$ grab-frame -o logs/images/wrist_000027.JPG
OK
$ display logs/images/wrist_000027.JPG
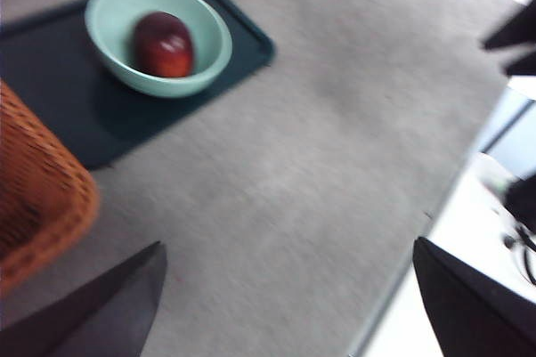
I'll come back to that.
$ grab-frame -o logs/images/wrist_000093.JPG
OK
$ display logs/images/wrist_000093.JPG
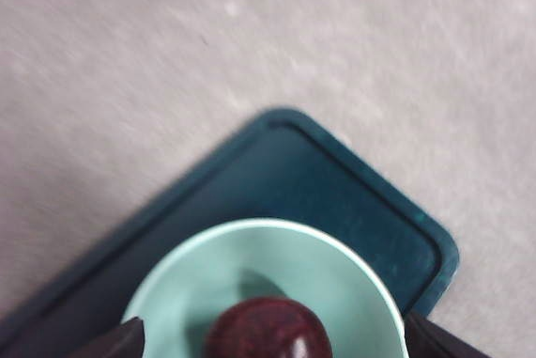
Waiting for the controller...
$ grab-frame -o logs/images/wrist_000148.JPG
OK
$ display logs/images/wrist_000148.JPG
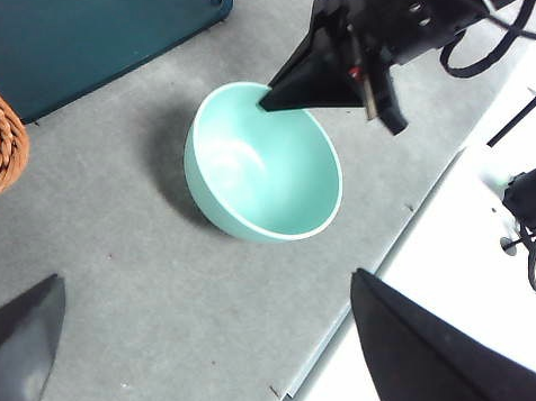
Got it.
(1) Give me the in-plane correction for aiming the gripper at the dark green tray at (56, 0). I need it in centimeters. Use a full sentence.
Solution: The lateral and vertical move bringing the gripper in line with the dark green tray at (56, 0) is 12.8 cm to the left and 4.9 cm up.
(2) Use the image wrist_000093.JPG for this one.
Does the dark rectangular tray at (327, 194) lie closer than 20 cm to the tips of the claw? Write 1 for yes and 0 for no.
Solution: 1
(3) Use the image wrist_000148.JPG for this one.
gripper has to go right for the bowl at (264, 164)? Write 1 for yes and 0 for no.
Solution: 1
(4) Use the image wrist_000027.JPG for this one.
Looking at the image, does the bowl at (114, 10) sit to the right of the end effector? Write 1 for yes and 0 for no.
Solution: 0
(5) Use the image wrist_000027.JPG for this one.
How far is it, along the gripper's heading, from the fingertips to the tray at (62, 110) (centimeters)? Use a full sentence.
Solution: Counting only the direction the gripper points, the tray at (62, 110) is ahead of the jaw tips by 24.1 cm.
